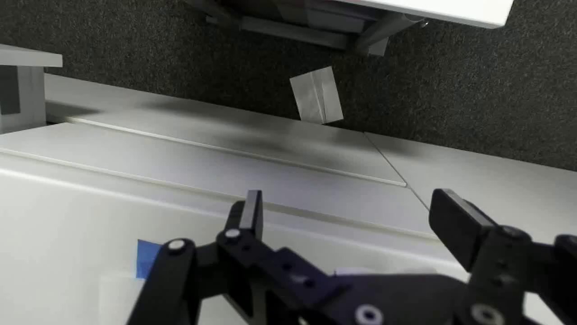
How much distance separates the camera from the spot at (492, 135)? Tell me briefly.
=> Estimated at 112.4 centimeters.
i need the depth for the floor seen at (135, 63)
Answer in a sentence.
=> I'd say 117.1 centimeters.
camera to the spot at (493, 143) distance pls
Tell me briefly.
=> Close to 113.1 centimeters.
